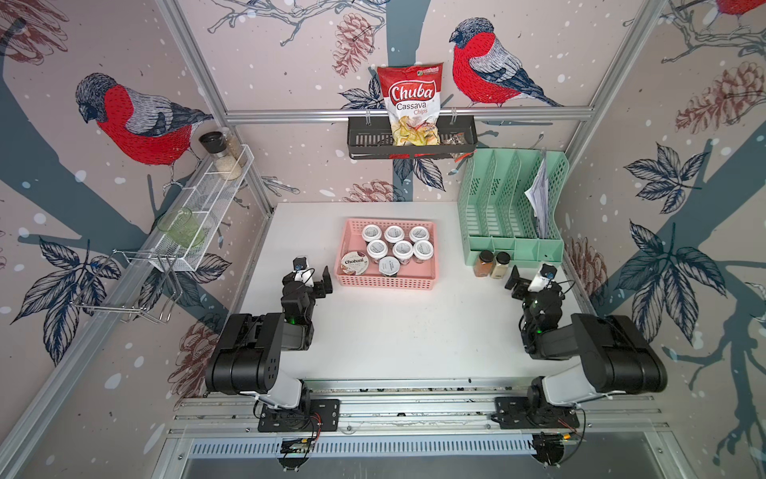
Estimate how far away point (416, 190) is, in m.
1.235
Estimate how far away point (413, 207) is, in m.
1.251
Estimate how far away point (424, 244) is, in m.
1.009
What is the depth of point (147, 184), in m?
0.695
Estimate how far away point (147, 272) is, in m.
0.631
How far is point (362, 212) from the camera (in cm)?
126.1
